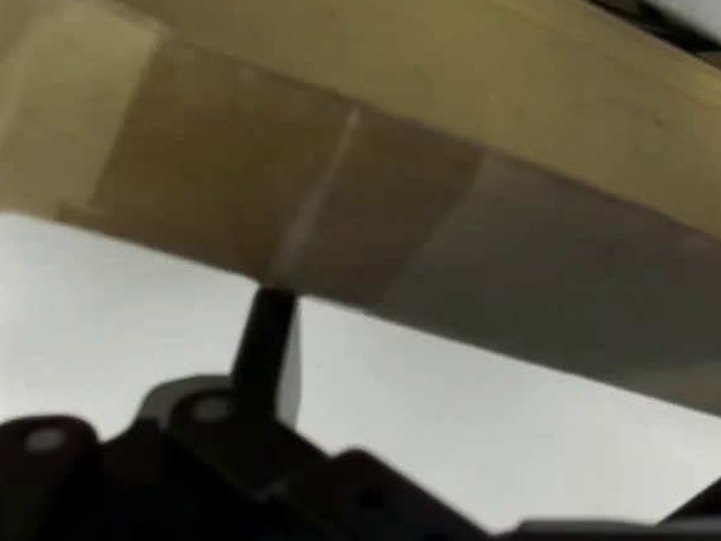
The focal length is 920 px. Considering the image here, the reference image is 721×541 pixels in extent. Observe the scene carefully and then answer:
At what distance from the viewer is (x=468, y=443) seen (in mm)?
334

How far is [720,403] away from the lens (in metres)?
0.175

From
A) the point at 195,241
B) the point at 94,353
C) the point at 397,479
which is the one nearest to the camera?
the point at 397,479

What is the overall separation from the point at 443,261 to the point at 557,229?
0.73 inches

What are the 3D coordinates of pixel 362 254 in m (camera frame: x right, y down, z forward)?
(0.000, -0.002, 0.140)

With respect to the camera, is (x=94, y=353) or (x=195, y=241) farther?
(x=94, y=353)

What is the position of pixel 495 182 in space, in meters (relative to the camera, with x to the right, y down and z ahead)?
(0.020, -0.013, 0.137)

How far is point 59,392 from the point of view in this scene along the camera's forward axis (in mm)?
278

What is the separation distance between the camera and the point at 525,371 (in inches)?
13.24

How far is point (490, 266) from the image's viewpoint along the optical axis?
146 mm

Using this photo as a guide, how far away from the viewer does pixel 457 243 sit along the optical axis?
0.142 metres

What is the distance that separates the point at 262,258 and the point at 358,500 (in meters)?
0.054

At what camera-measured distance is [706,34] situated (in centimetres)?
26.4

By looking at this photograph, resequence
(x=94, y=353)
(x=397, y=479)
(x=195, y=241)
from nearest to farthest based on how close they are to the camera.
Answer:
(x=397, y=479), (x=195, y=241), (x=94, y=353)

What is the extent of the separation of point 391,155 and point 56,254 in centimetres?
16.3

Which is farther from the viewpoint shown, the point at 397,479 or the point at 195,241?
the point at 195,241

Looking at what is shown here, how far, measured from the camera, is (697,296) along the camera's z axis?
0.157 metres

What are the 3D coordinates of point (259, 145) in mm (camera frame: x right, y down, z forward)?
(-14, -17, 127)

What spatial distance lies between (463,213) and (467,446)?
0.209m

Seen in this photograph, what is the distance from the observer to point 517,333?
0.155 meters

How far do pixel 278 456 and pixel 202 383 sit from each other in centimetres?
2.2
